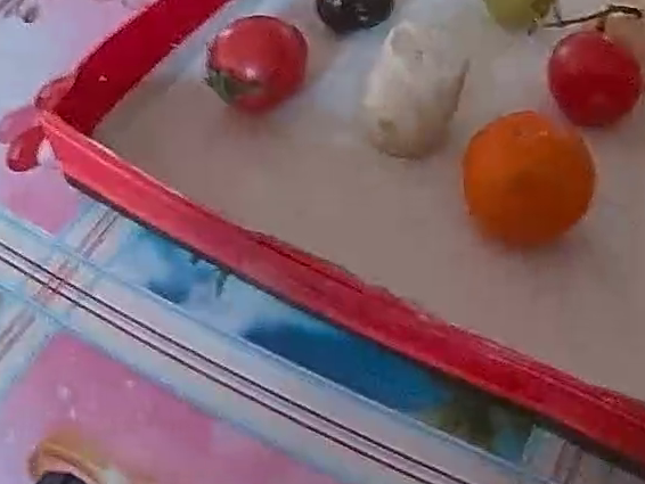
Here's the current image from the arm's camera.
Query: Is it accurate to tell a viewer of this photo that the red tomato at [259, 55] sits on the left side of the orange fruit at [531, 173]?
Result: yes
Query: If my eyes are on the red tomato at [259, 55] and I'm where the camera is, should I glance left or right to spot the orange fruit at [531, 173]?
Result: right
